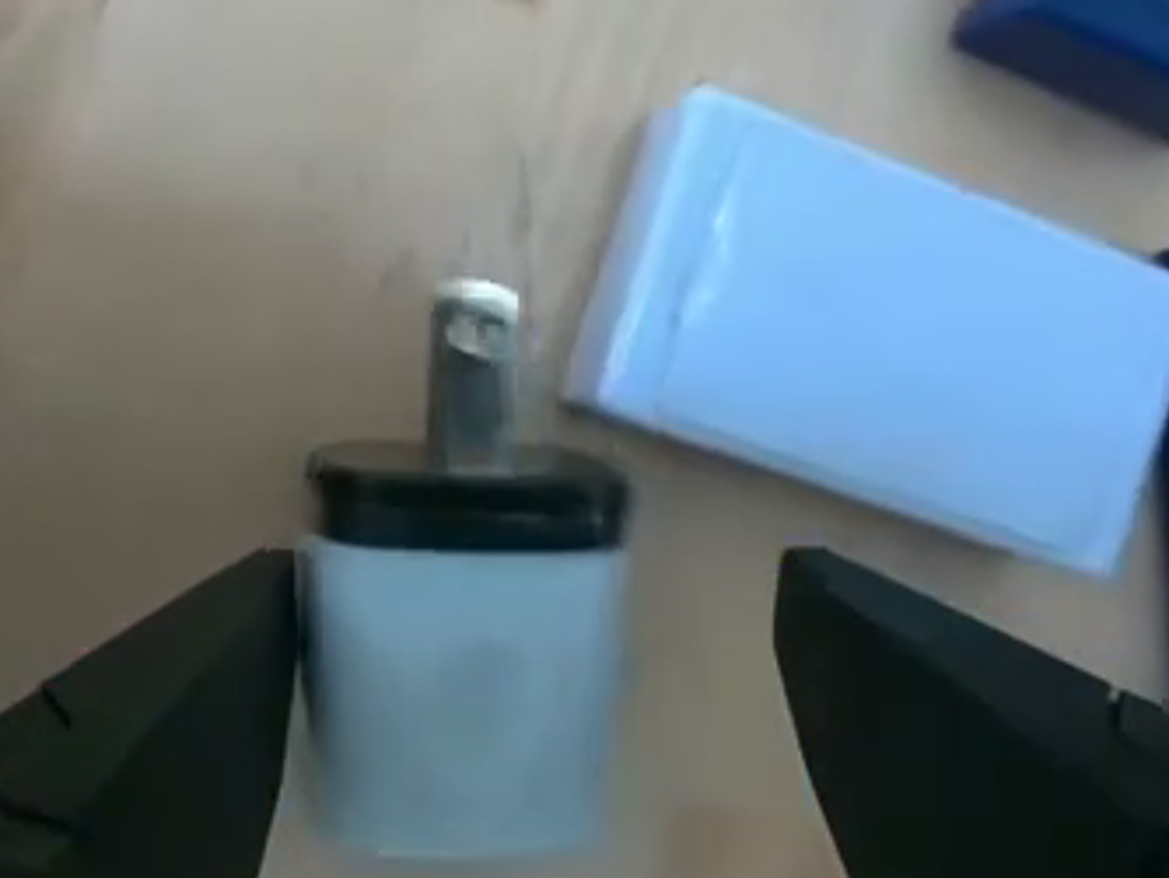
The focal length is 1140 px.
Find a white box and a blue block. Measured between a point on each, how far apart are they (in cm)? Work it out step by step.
White box: at (859, 327), depth ≈ 11.5 cm
Blue block: at (1153, 1), depth ≈ 11.8 cm
Difference in the image plane ≈ 4.7 cm
Depth difference = 11.8 − 11.5 = 0.3 cm
Distance = √(difference in the image plane² + depth difference²) = √(4.7² + 0.3²) = 4.7 cm
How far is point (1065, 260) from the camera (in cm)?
11.8
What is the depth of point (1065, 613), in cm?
13.7
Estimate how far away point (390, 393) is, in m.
0.124
